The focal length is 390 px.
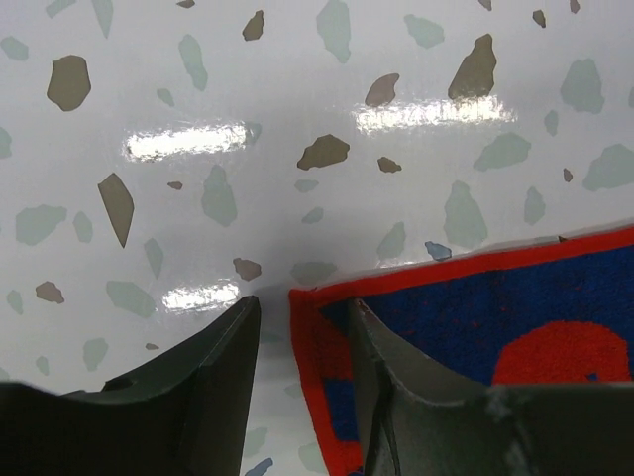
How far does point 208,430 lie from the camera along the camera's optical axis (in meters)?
0.077

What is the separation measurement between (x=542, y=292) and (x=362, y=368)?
93 millimetres

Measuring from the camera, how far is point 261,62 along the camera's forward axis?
0.432 feet

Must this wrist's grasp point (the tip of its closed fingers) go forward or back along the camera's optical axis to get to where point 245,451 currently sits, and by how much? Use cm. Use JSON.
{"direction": "forward", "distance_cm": 1.9}

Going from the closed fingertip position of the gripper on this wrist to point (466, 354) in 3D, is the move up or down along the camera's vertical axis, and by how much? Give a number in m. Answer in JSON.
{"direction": "down", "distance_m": 0.022}

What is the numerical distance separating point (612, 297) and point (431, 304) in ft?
0.234

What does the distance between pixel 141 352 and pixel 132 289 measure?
0.027 m

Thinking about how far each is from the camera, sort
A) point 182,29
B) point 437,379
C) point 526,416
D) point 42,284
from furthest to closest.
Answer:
1. point 42,284
2. point 182,29
3. point 437,379
4. point 526,416

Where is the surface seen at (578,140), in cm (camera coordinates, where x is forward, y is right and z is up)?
(13.8, 9.2, 3.6)

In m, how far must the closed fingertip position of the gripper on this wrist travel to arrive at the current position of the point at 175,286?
0.050

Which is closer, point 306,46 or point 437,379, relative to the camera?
point 437,379

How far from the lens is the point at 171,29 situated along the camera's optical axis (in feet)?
0.423

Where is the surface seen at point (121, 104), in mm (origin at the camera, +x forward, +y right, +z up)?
(134, -71, 48)

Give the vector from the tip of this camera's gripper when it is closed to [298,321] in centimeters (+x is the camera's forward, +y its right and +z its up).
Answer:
(0.5, -0.2, -0.7)

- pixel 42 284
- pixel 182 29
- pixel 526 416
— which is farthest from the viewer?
pixel 42 284

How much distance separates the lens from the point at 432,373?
0.252ft

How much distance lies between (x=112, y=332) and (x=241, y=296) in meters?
0.055

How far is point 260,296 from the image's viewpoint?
0.495 ft

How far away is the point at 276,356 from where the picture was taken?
157mm

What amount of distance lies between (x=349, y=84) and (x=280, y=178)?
0.132 feet

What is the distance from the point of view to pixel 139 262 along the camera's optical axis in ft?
0.484

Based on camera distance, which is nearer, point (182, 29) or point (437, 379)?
point (437, 379)

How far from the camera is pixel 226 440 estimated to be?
0.092 m

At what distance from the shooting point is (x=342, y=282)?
0.492 ft

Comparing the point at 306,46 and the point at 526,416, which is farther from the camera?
the point at 306,46

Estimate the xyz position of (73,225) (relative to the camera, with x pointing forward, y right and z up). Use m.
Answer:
(0.144, -0.094, 0.006)

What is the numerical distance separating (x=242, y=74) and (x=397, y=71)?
54 mm
